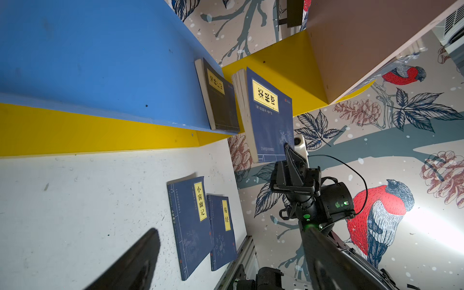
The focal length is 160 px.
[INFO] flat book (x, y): (x=220, y=100)
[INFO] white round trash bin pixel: white round trash bin not visible
